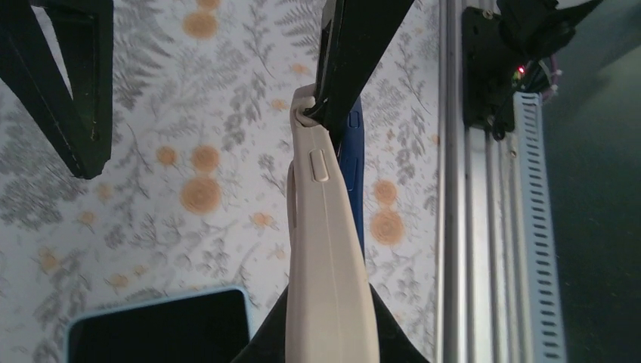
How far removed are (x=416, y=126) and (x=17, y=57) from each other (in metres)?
0.385

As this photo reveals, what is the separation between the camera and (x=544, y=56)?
0.362 m

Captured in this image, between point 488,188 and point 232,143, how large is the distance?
0.314 meters

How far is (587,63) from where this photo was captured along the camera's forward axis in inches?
19.94

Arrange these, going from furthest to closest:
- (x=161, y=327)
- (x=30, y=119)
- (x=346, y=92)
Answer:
(x=30, y=119) → (x=161, y=327) → (x=346, y=92)

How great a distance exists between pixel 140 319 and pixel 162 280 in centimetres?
3.6

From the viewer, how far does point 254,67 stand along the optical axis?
0.395m

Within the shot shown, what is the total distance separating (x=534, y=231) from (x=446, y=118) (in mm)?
175

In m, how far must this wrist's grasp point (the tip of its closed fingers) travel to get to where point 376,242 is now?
0.272

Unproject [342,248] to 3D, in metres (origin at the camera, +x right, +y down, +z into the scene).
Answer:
(0.004, 0.013, 0.064)

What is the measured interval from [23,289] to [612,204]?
668 mm

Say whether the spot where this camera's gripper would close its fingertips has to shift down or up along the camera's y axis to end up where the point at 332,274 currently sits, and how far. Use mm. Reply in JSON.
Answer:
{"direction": "up", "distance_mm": 17}

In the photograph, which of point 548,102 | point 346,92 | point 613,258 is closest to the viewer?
point 346,92

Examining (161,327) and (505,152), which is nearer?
(161,327)

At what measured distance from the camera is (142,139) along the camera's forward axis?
0.342 m

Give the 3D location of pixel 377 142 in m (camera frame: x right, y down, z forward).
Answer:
(0.067, -0.046, 0.397)

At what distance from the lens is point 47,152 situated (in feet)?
1.049

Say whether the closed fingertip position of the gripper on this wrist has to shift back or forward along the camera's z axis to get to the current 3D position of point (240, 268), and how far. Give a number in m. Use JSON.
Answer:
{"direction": "forward", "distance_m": 0.228}

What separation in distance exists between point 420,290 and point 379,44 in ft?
1.031

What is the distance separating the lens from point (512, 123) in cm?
43.3

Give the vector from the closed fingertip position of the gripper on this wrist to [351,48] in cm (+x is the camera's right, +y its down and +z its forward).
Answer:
(0.7, -7.3, 0.1)

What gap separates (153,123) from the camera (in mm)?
349

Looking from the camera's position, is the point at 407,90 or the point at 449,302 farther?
the point at 407,90

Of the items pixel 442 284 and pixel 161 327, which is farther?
pixel 442 284

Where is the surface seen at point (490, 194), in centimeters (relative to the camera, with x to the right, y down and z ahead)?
(21.0, 1.7, 40.4)

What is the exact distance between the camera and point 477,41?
18.28 inches

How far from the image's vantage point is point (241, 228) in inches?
13.19
